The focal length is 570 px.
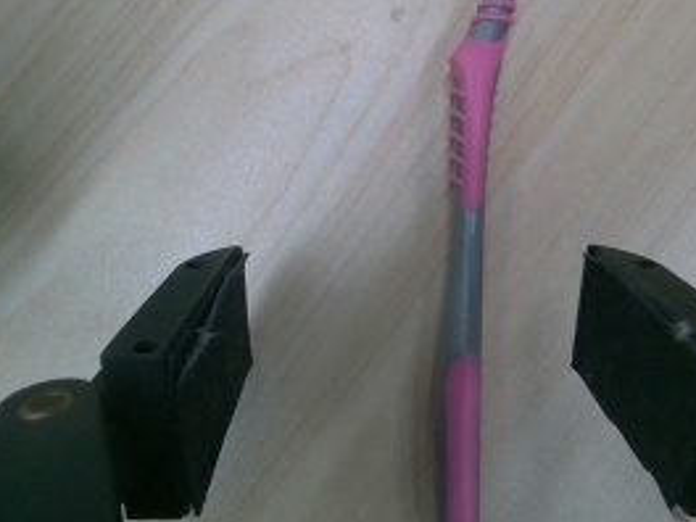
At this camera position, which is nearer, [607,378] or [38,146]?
[607,378]

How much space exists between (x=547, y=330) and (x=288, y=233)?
0.209 ft

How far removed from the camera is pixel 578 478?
132mm

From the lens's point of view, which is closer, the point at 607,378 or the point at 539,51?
the point at 607,378

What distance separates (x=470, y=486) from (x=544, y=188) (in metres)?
0.07

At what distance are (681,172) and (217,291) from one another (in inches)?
4.41

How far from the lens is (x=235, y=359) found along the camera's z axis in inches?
3.73

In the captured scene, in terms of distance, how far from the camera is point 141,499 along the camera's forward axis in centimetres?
7.2

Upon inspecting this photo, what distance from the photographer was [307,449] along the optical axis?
0.13 metres

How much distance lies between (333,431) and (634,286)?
0.242 feet

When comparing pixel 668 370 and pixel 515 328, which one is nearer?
pixel 668 370

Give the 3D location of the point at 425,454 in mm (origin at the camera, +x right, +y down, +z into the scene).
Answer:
(18, 44, 131)

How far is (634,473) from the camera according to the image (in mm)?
133

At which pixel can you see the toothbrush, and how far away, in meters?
(470, 199), 0.126 meters

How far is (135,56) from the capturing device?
0.13 m

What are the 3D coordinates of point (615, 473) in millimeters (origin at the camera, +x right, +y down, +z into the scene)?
(62, 50, 132)

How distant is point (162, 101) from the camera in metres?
0.13

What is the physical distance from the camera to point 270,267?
0.426 ft
